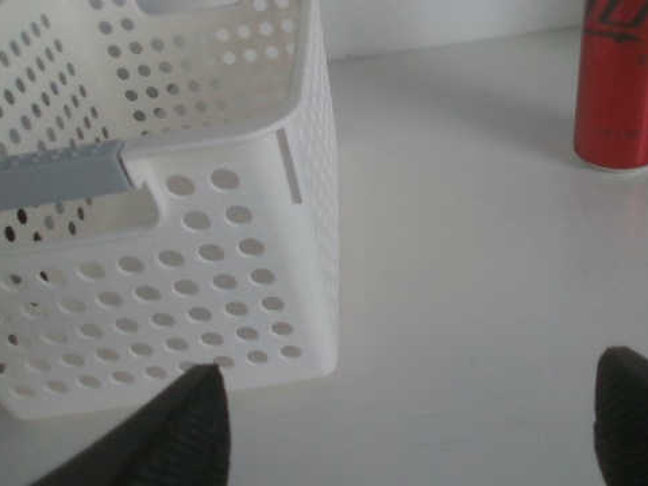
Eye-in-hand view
Relative to the end effector, the red soda can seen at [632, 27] falls on the right.
The fingertips would draw even with the red soda can after a forward move of 9.5 inches.
